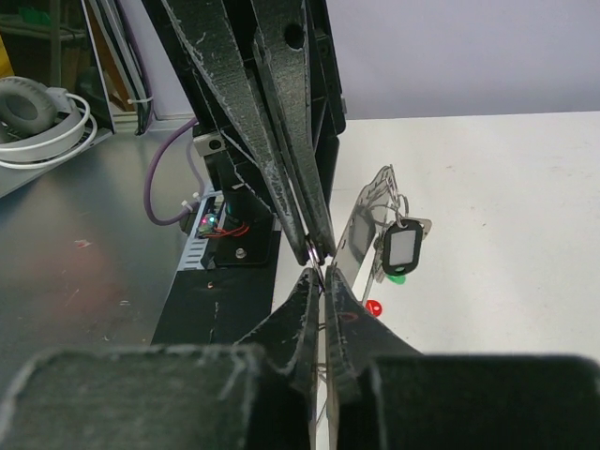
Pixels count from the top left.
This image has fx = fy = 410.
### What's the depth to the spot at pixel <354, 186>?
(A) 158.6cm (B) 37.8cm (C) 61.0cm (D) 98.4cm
(C) 61.0cm

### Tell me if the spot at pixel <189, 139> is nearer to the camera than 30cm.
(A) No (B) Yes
(A) No

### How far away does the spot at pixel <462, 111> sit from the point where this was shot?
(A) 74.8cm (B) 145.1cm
(A) 74.8cm

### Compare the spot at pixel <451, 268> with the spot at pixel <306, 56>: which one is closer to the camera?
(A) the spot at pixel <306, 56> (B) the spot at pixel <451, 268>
(A) the spot at pixel <306, 56>

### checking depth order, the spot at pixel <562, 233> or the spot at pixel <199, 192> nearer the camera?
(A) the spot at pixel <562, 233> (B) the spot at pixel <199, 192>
(A) the spot at pixel <562, 233>

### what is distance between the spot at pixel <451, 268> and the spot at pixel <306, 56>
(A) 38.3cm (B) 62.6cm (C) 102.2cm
(A) 38.3cm

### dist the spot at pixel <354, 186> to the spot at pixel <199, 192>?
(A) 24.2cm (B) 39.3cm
(A) 24.2cm

